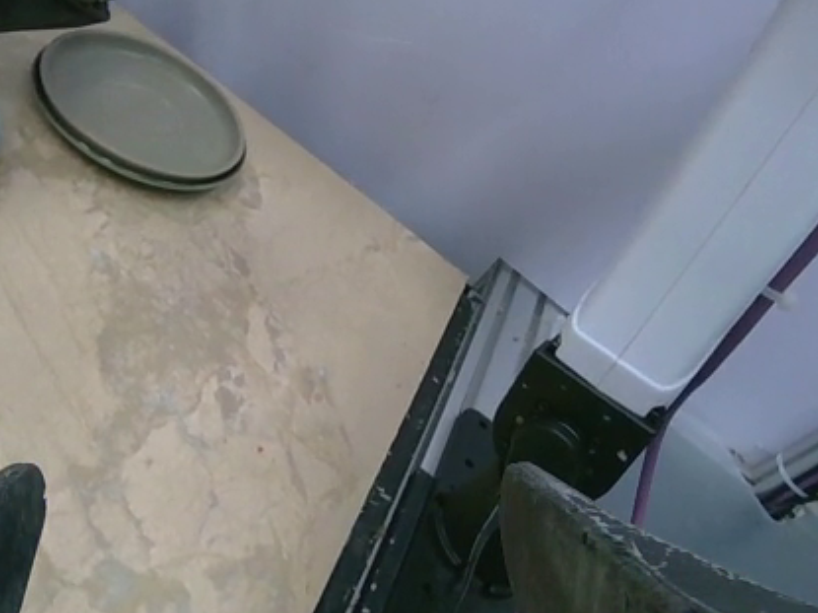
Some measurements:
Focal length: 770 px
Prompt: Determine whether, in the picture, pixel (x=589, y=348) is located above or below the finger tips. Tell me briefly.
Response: In the picture, pixel (x=589, y=348) is above the finger tips.

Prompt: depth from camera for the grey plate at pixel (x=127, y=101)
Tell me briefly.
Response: I'd say 0.520 m.

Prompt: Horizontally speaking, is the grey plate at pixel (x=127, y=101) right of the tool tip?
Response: No

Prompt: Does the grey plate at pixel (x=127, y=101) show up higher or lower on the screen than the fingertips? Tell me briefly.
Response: The grey plate at pixel (x=127, y=101) is higher in the photo.

